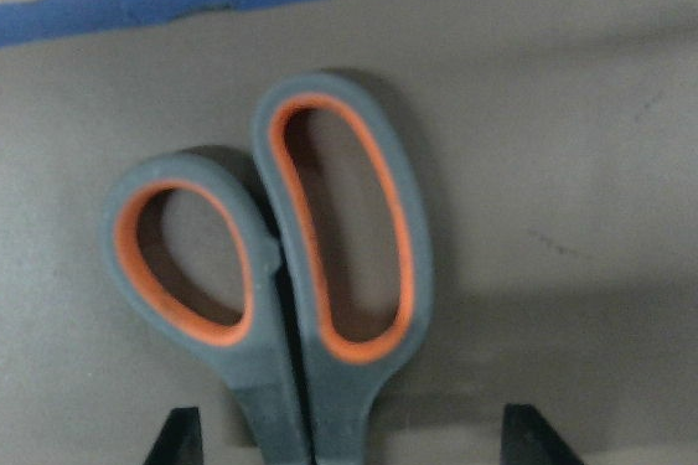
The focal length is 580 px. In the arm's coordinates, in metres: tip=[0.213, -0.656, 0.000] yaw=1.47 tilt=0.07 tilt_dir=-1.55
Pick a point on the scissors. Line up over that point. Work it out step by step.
Scissors: at (310, 444)
Spot straight below the gripper: (353, 423)
Offset right in the picture ≈ -0.013 m
Offset up in the picture ≈ -0.005 m
Picture right, in the arm's axes = (cos(yaw), sin(yaw)) = (cos(1.47), sin(1.47)) = (0.101, 0.995)
Picture up, in the arm's axes = (-sin(yaw), cos(yaw)) = (-0.995, 0.101)
Move = offset right * picture right + offset up * picture up = -0.013 * (0.101, 0.995) + (-0.005) * (-0.995, 0.101) = (0.004, -0.013) m
Goal = tip + move = (0.213, -0.656) + (0.004, -0.013) = (0.217, -0.669) m
Length of the move = sqrt(0.004^2 + (-0.013)^2) = 0.014 m
Lined up before the move (within 0.02 m)? 0.014 < 0.02, so yes
